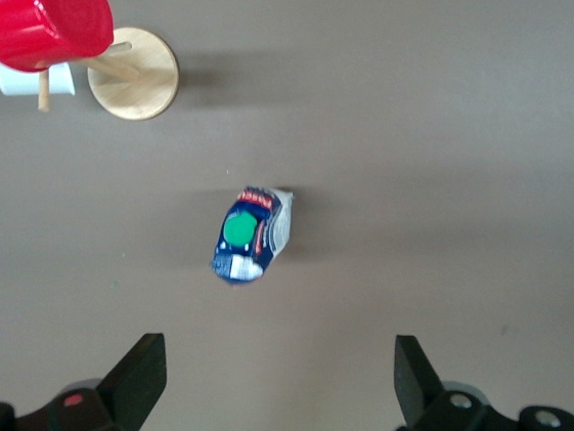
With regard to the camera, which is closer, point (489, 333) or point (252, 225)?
point (252, 225)

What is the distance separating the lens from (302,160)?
583 mm

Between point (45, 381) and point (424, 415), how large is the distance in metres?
0.747

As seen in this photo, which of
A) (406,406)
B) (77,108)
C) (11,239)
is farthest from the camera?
(11,239)

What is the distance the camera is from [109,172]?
1.960ft

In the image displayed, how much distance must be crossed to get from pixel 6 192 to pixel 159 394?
0.600 m

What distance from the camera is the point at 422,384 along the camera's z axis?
0.117 meters

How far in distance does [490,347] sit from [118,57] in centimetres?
71.8

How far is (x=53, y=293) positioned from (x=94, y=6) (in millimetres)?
491

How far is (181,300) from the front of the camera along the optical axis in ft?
2.080

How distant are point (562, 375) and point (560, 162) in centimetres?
35.5

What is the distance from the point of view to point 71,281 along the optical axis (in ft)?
2.078

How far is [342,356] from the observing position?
644mm

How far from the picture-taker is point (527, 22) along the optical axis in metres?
0.533

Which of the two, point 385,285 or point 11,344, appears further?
point 11,344

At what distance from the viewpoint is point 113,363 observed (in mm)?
660

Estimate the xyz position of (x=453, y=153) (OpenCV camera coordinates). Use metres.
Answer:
(0.247, -0.092, 0.572)

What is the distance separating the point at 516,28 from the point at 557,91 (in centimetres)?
11.0

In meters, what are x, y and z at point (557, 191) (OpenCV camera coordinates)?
(0.410, -0.036, 0.577)

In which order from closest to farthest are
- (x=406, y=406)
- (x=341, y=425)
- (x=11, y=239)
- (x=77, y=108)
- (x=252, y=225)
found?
(x=406, y=406)
(x=252, y=225)
(x=77, y=108)
(x=11, y=239)
(x=341, y=425)

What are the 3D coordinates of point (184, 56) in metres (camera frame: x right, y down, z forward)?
(-0.144, -0.224, 0.561)

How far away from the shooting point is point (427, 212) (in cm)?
59.1
